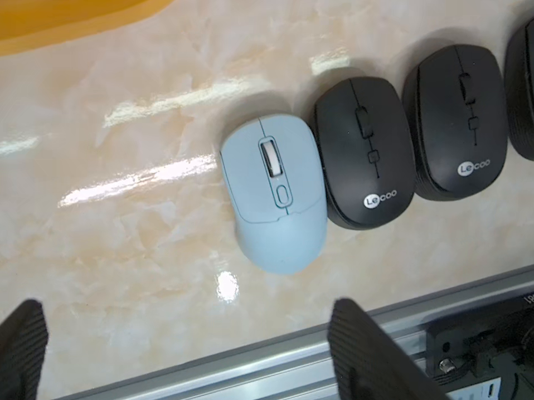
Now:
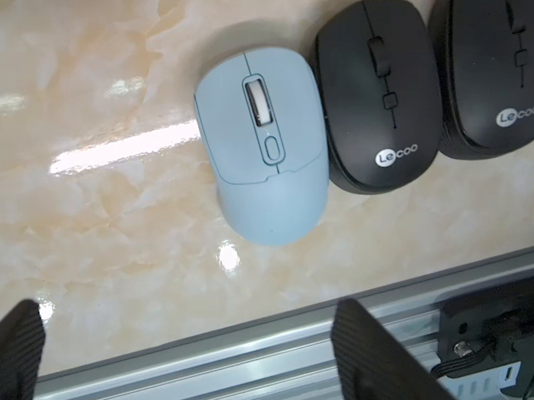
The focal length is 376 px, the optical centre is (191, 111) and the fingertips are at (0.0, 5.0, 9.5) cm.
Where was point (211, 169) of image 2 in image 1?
[232, 210]
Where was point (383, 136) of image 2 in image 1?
[369, 183]
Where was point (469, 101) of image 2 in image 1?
[436, 155]
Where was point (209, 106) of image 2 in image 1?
[232, 161]
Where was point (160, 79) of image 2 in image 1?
[191, 137]
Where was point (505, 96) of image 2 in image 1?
[463, 152]
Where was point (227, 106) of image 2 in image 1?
[246, 161]
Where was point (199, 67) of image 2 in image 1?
[222, 128]
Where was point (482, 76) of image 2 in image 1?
[445, 137]
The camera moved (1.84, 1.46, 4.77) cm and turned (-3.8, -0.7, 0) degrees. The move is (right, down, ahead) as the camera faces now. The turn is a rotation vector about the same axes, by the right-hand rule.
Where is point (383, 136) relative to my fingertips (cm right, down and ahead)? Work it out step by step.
Match in image 1: (369, 183)
Lens distortion: small, but non-square pixels can throw off triangulation
Depth by eye ≈ 17.6 cm
Right of the camera = (x - centre x) · depth / focal length = (383 - 191) · 17.6 / 376 = 9.0 cm
Down from the camera = (y - centre y) · depth / focal length = (136 - 111) · 17.6 / 376 = 1.2 cm
From the fingertips = (right, down, depth) - fingertips = (9.0, 1.2, 17.6) - (0.0, 5.0, 9.5) = (9.0, -3.8, 8.1) cm
Between the fingers? no
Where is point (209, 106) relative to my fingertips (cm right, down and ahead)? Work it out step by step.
Match in image 1: (232, 161)
Lens distortion: small, but non-square pixels can throw off triangulation
Depth by eye ≈ 17.0 cm
Right of the camera = (x - centre x) · depth / focal length = (209 - 191) · 17.0 / 376 = 0.8 cm
Down from the camera = (y - centre y) · depth / focal length = (106 - 111) · 17.0 / 376 = -0.2 cm
From the fingertips = (right, down, depth) - fingertips = (0.8, -0.2, 17.0) - (0.0, 5.0, 9.5) = (0.8, -5.2, 7.5) cm
Between the fingers? no
